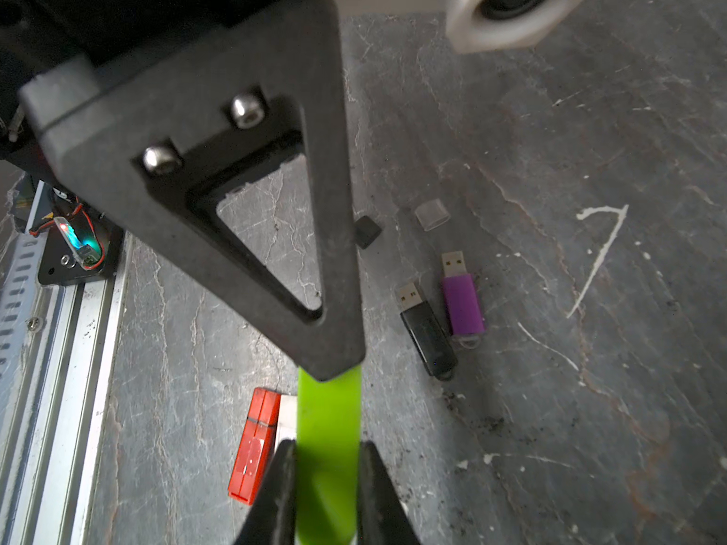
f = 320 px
Question: Ranking the bright green usb drive located at (327, 421) and the surface at (704, 129) by distance from the camera, which comes out farther?
Answer: surface at (704, 129)

Question: Quick one: the surface at (335, 203) or the surface at (97, 388), which is farther out from the camera?
Answer: surface at (97, 388)

Question: Which sits in front relative to the camera, the surface at (593, 356) or the surface at (28, 364)?
Answer: surface at (593, 356)

Question: How far is the surface at (464, 233) from me, looking through this camera? [mm] A rough figure will do. Digits only.
Answer: 203

Question: Range to the surface at (598, 50)? [mm] A rough figure will do. Digits only.
Answer: 229

